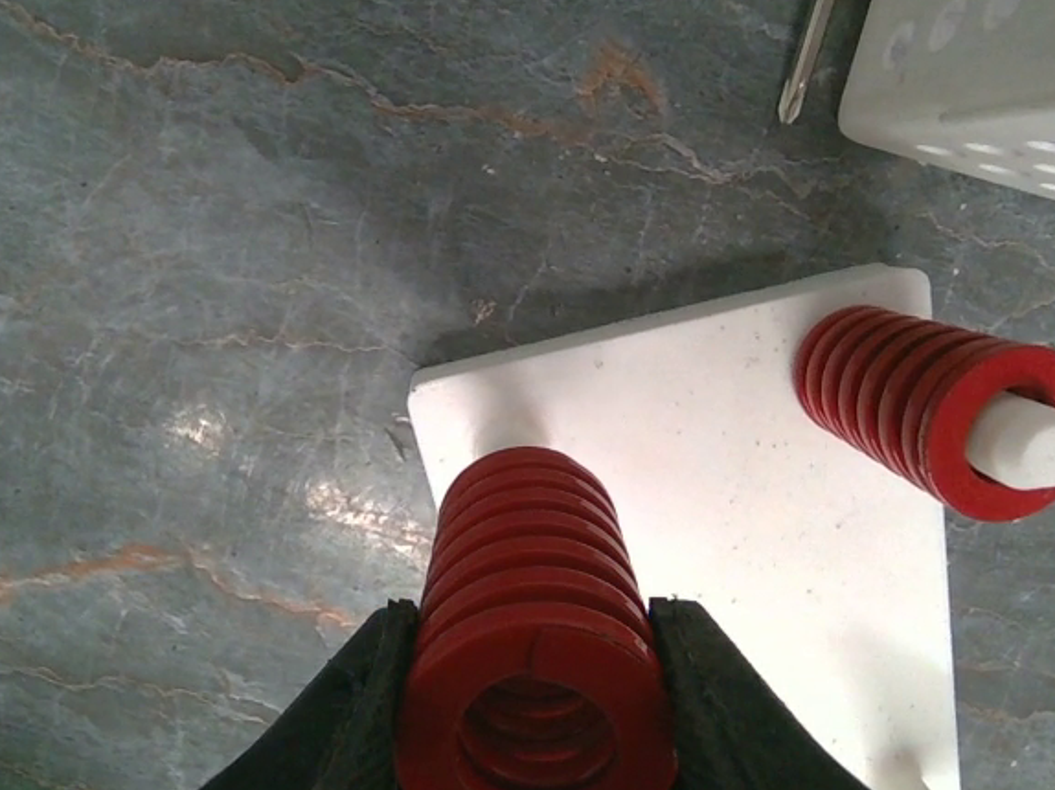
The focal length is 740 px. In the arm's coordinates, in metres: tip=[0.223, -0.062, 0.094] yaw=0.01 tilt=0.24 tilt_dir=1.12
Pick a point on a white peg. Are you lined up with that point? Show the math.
White peg: at (1028, 447)
Going straight down, the gripper lands at: (563, 696)
Gap right in the picture: about 0.072 m
Gap up in the picture: about 0.026 m
Picture right, in the arm's axes = (cos(yaw), sin(yaw)) = (cos(0.01), sin(0.01)) = (1.000, 0.010)
Picture up, in the arm's axes = (-sin(yaw), cos(yaw)) = (-0.010, 1.000)
Move = gap right * picture right + gap up * picture up = 0.072 * (1.000, 0.010) + 0.026 * (-0.010, 1.000) = (0.072, 0.027) m
Goal = tip + move = (0.223, -0.062) + (0.072, 0.027) = (0.295, -0.035) m
Length of the move = sqrt(0.072^2 + 0.027^2) = 0.077 m
Lined up (within 0.02 m)? 0.077 >= 0.02, so no
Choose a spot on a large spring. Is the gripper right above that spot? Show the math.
Large spring: at (532, 579)
Going straight down, the gripper lands at: (563, 696)
Gap right in the picture: about -0.004 m
Gap up in the picture: about 0.017 m
Picture right, in the arm's axes = (cos(yaw), sin(yaw)) = (cos(0.01), sin(0.01)) = (1.000, 0.010)
Picture up, in the arm's axes = (-sin(yaw), cos(yaw)) = (-0.010, 1.000)
Move = gap right * picture right + gap up * picture up = -0.004 * (1.000, 0.010) + 0.017 * (-0.010, 1.000) = (-0.004, 0.017) m
Goal = tip + move = (0.223, -0.062) + (-0.004, 0.017) = (0.219, -0.045) m
Length of the move = sqrt((-0.004)^2 + 0.017^2) = 0.017 m
Lined up (within 0.02 m)? 0.017 < 0.02, so yes
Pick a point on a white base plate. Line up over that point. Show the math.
White base plate: at (737, 524)
Going straight down, the gripper lands at: (563, 696)
Gap right in the picture: about 0.050 m
Gap up in the picture: about -0.007 m (as if seen from straight overhead; perspective puts the point's pixel above the landing spot)
Picture right, in the arm's axes = (cos(yaw), sin(yaw)) = (cos(0.01), sin(0.01)) = (1.000, 0.010)
Picture up, in the arm's axes = (-sin(yaw), cos(yaw)) = (-0.010, 1.000)
Move = gap right * picture right + gap up * picture up = 0.050 * (1.000, 0.010) + (-0.007) * (-0.010, 1.000) = (0.050, -0.007) m
Goal = tip + move = (0.223, -0.062) + (0.050, -0.007) = (0.273, -0.069) m
Length of the move = sqrt(0.050^2 + (-0.007)^2) = 0.050 m
Already lined up (within 0.02 m)? 0.050 >= 0.02, so no
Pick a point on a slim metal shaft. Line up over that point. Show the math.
Slim metal shaft: at (807, 56)
Going straight down, the gripper lands at: (563, 696)
Gap right in the picture: about 0.063 m
Gap up in the picture: about 0.098 m
Picture right, in the arm's axes = (cos(yaw), sin(yaw)) = (cos(0.01), sin(0.01)) = (1.000, 0.010)
Picture up, in the arm's axes = (-sin(yaw), cos(yaw)) = (-0.010, 1.000)
Move = gap right * picture right + gap up * picture up = 0.063 * (1.000, 0.010) + 0.098 * (-0.010, 1.000) = (0.062, 0.099) m
Goal = tip + move = (0.223, -0.062) + (0.062, 0.099) = (0.285, 0.037) m
Length of the move = sqrt(0.062^2 + 0.099^2) = 0.117 m
Already lined up (within 0.02 m)? 0.117 >= 0.02, so no
